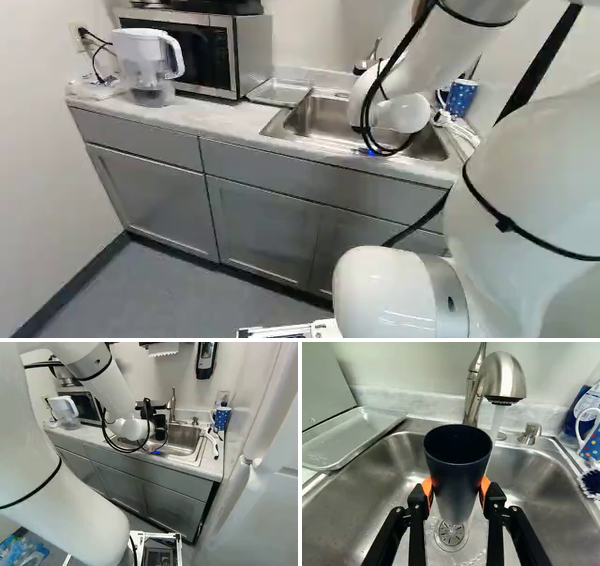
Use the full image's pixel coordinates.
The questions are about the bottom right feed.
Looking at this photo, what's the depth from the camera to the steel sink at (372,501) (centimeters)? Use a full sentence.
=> In camera coordinates, the steel sink at (372,501) has a depth of 33.9 centimeters.
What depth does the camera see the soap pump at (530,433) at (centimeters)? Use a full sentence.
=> The range from the camera to the soap pump at (530,433) is 34.8 centimeters.
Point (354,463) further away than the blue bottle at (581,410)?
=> No
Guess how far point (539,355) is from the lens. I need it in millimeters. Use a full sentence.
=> Seen from the camera, point (539,355) lies at a depth of 311 millimeters.
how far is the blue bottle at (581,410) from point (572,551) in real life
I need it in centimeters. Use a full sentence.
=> Measured in 3D, the distance from point (572,551) to the blue bottle at (581,410) is 37.9 centimeters.
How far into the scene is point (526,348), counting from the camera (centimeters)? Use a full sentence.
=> The camera sees point (526,348) at a depth of 30.8 centimeters.
